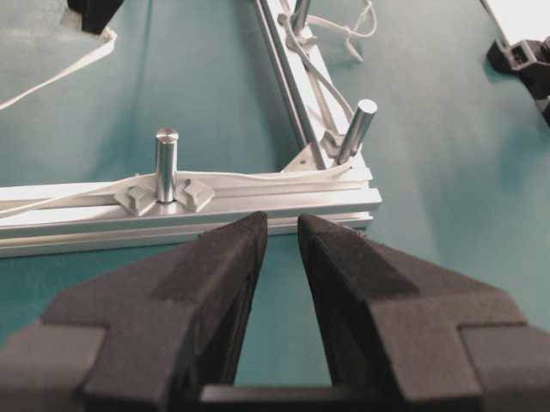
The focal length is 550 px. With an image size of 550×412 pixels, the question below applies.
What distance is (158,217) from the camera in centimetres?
32.3

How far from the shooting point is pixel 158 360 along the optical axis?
0.221 ft

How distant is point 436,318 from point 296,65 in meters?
0.393

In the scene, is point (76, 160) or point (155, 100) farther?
point (155, 100)

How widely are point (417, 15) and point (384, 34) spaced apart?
62 mm

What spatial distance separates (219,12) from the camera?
51.8 centimetres

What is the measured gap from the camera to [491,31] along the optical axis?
0.586 metres

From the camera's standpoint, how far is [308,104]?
0.416m

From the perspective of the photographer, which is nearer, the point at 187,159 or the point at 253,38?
the point at 187,159

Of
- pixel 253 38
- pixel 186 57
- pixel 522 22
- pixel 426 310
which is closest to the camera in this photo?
pixel 426 310

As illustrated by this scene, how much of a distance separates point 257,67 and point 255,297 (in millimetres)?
226

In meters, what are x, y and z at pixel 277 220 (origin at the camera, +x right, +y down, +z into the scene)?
(0.008, 0.011, 0.354)

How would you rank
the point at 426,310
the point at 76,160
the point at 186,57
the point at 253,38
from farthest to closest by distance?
the point at 253,38 → the point at 186,57 → the point at 76,160 → the point at 426,310

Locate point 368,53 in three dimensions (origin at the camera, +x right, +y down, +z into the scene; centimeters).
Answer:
(9.8, -14.2, 52.0)

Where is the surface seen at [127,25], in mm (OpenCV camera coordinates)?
(-122, -157, 483)

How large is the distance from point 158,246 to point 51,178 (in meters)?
0.090

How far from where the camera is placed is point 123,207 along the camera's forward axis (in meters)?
0.326

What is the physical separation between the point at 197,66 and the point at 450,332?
1.385ft

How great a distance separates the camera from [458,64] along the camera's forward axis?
53.5cm

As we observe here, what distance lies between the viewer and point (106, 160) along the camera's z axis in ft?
1.256

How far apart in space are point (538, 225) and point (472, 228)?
58 millimetres

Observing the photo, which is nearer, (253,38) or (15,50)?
(15,50)

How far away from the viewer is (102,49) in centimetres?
45.1
